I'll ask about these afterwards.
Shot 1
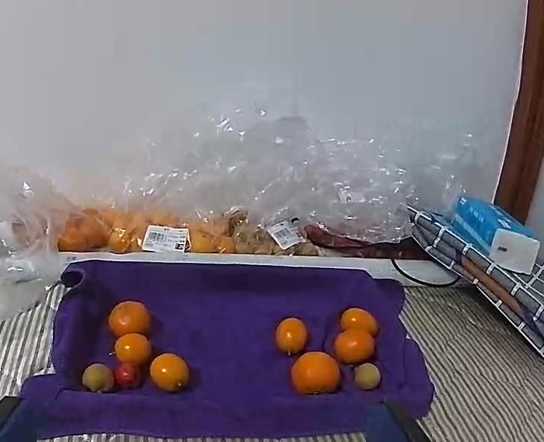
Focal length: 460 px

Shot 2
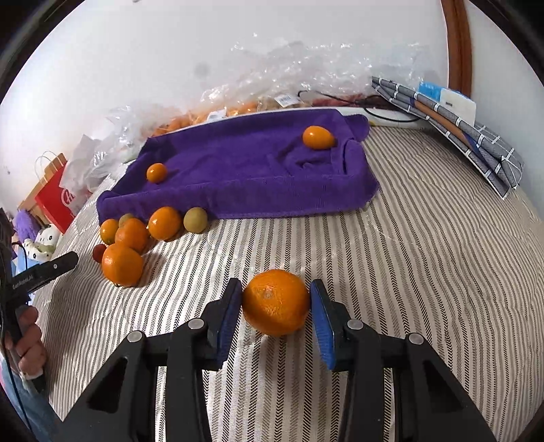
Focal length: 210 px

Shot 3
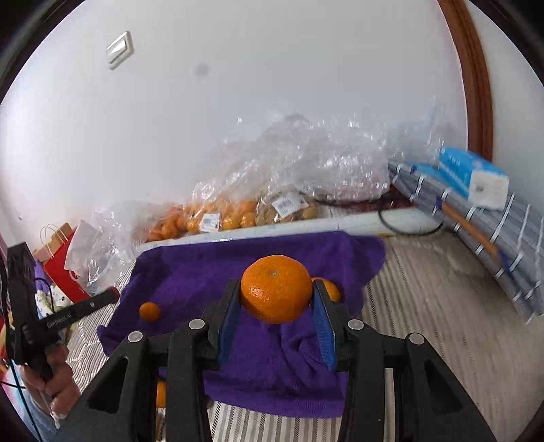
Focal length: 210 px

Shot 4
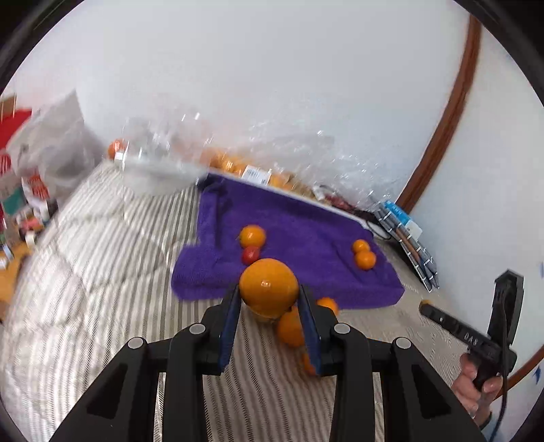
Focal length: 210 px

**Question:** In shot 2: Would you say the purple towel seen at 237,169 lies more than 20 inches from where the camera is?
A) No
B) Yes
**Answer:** A)

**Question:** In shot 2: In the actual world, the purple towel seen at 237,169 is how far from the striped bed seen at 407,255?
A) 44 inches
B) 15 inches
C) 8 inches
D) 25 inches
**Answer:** C)

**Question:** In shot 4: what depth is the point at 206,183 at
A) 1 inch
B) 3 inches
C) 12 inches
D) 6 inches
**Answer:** C)

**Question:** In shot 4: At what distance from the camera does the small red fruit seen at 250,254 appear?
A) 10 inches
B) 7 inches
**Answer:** A)

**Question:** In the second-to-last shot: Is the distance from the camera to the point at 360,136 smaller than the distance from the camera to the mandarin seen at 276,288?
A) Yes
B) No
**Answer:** B)

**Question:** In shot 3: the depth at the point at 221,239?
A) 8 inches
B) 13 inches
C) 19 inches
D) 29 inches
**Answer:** B)

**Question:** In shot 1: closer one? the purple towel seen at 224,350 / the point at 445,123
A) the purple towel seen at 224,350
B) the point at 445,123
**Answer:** A)

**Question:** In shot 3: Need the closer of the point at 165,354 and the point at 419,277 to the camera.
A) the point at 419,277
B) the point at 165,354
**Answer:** B)

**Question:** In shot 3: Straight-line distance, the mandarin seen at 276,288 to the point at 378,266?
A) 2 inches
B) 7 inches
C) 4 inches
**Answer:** B)

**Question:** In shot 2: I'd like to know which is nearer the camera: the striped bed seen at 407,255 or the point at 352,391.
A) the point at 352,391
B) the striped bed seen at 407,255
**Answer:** A)

